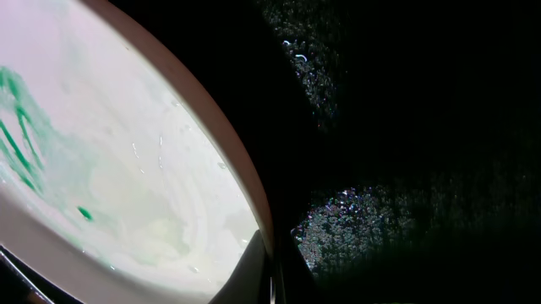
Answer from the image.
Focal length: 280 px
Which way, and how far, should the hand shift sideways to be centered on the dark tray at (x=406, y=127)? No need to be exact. Estimate: 4 centimeters to the right.
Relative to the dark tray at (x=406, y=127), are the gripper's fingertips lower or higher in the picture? The gripper's fingertips are lower in the picture.
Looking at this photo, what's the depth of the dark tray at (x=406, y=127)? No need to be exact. Roughly 7 centimeters.
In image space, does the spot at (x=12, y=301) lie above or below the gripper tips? The spot at (x=12, y=301) appears below the gripper tips in the 2D image.
